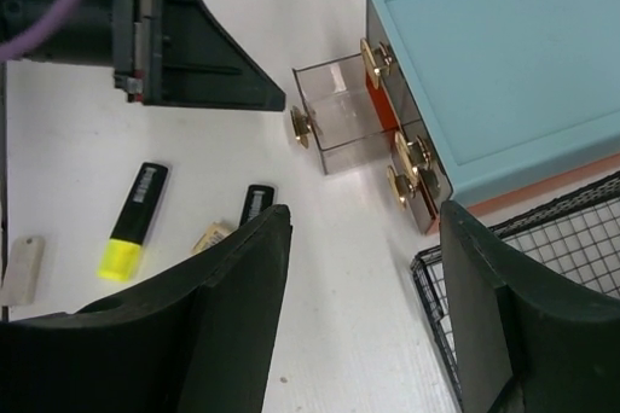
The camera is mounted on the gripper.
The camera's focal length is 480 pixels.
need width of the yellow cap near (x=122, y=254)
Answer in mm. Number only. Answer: 27
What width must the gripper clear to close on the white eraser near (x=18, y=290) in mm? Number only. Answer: 26
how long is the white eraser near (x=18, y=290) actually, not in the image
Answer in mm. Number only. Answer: 55
